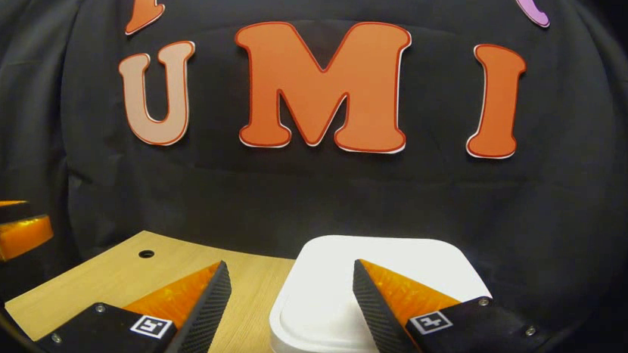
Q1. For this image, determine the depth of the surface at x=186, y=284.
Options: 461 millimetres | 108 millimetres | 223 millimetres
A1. 108 millimetres

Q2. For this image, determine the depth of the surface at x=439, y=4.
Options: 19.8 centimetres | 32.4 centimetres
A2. 32.4 centimetres

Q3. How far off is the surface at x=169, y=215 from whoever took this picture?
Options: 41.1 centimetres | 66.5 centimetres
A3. 66.5 centimetres

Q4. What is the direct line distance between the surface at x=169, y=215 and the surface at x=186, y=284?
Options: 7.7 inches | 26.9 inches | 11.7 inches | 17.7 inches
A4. 26.9 inches

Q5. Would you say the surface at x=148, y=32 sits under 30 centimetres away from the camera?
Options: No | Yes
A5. No

